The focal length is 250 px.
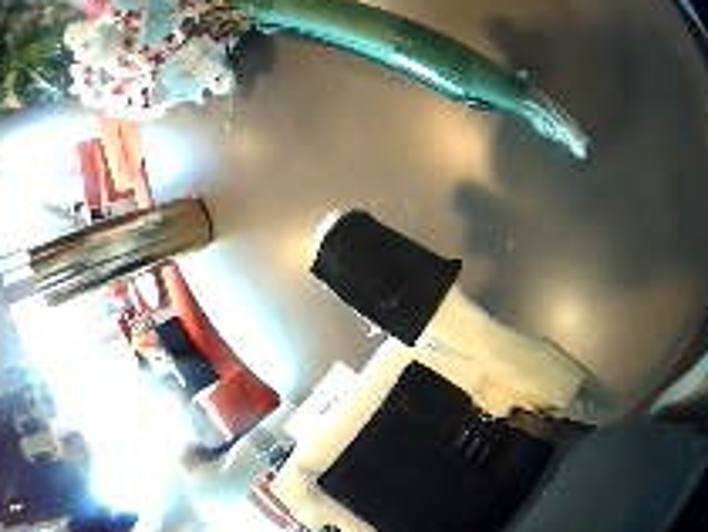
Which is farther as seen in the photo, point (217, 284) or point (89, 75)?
point (217, 284)

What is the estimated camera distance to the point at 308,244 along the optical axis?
0.279 meters

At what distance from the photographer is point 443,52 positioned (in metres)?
0.124

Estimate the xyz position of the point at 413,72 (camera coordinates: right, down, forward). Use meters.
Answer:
(0.046, -0.126, 0.142)

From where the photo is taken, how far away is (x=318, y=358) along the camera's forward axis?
1.144ft

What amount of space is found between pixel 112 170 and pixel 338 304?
240.2 cm

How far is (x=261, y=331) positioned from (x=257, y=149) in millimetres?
290

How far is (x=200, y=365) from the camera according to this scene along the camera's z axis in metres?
0.965

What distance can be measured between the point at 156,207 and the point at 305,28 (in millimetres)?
326

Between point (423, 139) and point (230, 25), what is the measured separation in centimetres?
20.7

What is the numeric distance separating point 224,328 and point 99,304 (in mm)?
4402

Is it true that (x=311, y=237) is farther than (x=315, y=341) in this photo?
No

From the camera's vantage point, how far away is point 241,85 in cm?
23.3

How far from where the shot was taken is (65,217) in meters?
2.446

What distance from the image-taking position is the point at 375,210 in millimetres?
226

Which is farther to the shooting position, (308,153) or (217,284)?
(217,284)

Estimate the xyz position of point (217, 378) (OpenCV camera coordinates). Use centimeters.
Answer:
(-58.9, 52.9, 98.4)

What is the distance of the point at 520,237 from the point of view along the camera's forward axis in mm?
178

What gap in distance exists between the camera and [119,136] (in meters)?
1.160

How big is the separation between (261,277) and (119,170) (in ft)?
6.761

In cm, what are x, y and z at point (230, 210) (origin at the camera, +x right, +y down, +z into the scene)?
(-17.2, -7.9, 32.4)
